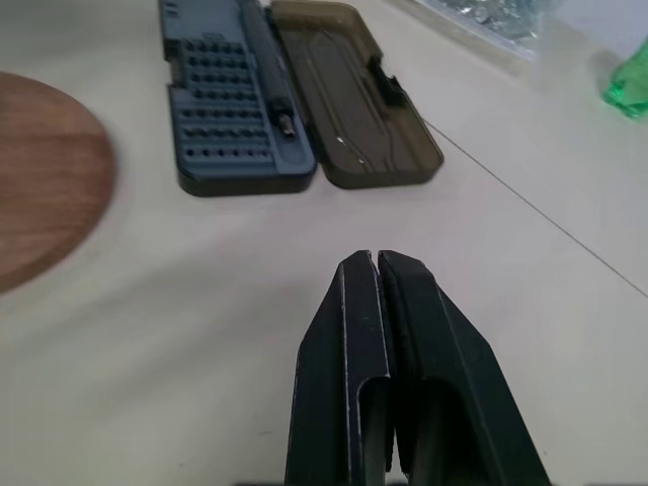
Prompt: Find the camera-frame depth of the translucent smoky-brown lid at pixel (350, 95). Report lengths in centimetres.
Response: Estimated at 30.6 centimetres.

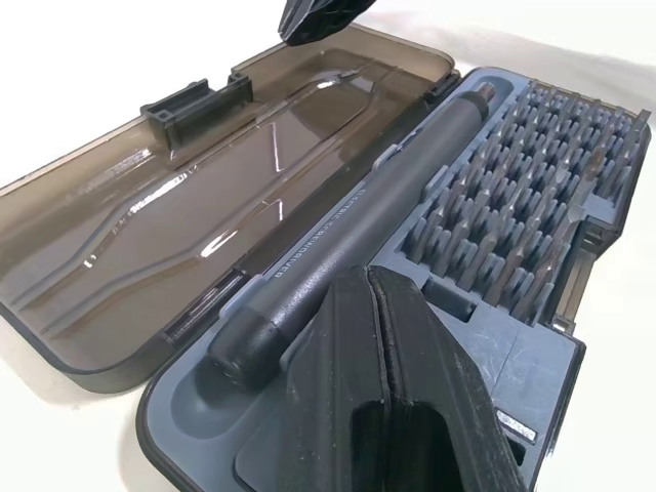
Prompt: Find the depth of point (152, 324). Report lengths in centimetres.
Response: Estimated at 11.7 centimetres.

